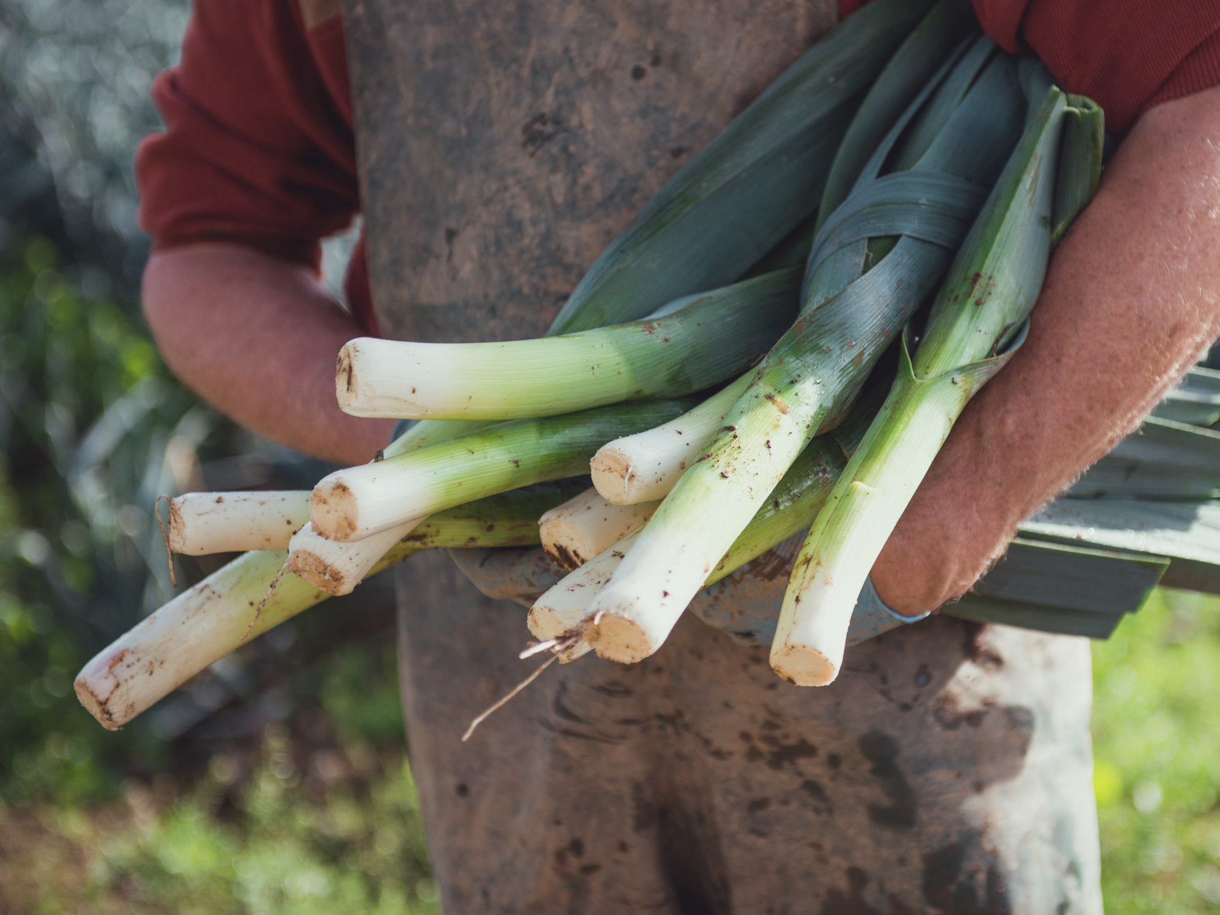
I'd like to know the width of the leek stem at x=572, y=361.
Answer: 3.0 cm
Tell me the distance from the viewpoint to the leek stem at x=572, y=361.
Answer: 59.2 cm
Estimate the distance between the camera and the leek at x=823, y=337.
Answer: 60.5 cm
